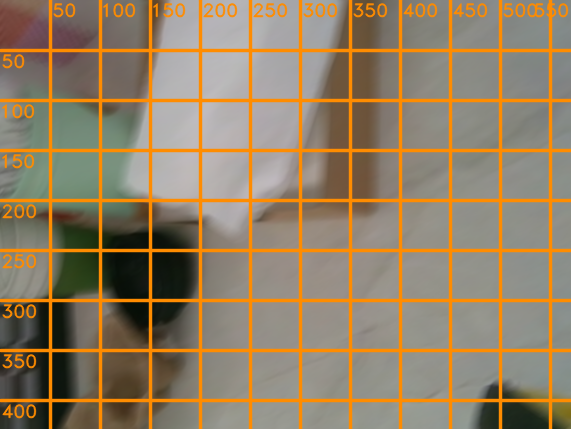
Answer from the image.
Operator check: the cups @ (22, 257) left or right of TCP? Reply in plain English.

For the cups @ (22, 257), it's left.

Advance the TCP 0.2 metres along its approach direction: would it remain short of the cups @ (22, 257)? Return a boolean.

true

